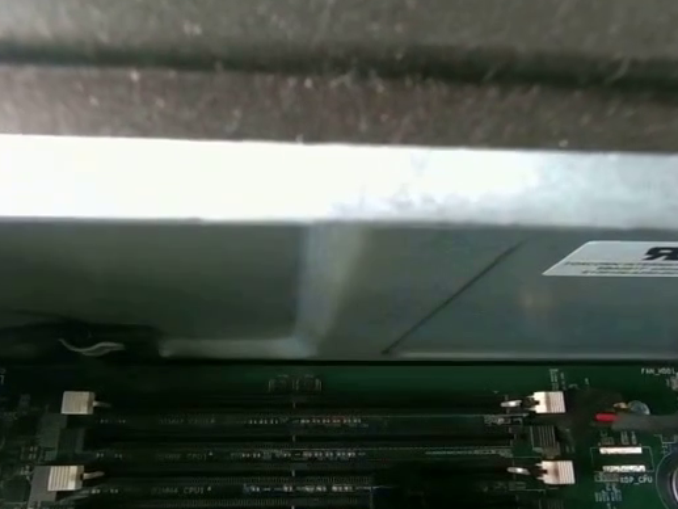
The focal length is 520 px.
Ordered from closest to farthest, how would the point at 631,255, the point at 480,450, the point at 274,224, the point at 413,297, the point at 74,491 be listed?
the point at 274,224 < the point at 631,255 < the point at 413,297 < the point at 74,491 < the point at 480,450

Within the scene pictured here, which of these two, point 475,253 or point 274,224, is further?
point 475,253

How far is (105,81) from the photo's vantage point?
3.2 centimetres

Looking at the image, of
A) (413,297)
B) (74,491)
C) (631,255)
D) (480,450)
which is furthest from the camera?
(480,450)

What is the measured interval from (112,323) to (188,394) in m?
0.041

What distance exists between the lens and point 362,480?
0.162m

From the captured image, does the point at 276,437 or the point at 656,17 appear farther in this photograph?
the point at 276,437

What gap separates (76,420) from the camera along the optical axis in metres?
0.146

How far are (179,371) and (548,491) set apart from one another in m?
0.128

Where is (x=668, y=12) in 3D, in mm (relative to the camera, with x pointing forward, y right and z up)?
(36, 23, 17)

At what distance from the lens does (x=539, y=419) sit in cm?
16.5

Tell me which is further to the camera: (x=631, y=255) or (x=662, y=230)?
(x=631, y=255)

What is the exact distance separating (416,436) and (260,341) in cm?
6.0

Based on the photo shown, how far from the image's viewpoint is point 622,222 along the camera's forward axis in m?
0.033

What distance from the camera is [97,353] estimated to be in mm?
159

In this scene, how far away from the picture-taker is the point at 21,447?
15.8 cm

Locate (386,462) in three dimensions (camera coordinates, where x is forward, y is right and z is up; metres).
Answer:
(0.165, 0.015, -0.067)

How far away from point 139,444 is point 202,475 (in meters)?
0.022

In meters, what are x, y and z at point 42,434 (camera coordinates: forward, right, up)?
(0.159, -0.094, -0.057)

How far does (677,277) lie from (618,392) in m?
0.112

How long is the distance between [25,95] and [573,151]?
0.035m

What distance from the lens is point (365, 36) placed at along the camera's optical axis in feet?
0.109

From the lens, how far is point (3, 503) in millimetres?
152
